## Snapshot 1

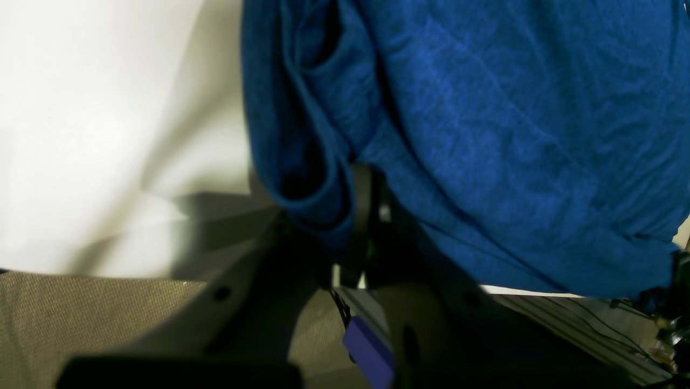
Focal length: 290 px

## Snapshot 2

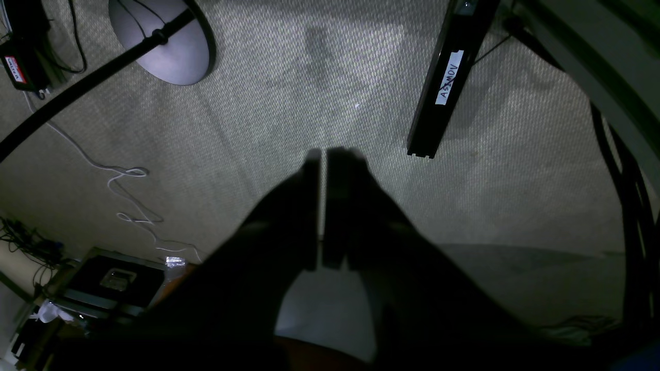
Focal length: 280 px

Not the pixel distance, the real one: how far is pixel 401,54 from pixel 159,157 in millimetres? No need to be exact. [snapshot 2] Best guess: 909 mm.
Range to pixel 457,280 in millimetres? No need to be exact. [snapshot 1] Somewhere near 68 mm.
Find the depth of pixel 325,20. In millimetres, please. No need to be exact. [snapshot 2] Roughly 564 mm from the viewpoint.
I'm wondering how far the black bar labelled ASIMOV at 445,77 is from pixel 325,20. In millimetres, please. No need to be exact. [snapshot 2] It comes to 266 mm.
